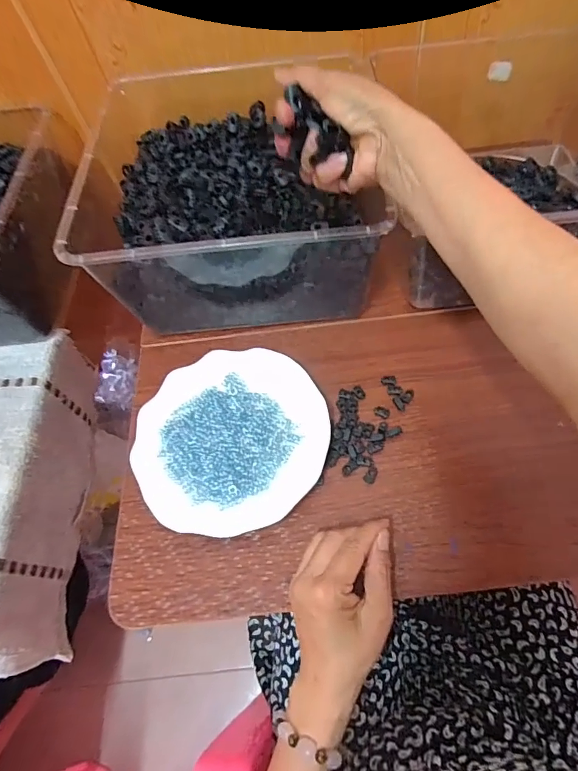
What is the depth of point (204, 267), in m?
0.412
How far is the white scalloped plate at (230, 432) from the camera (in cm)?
42.1
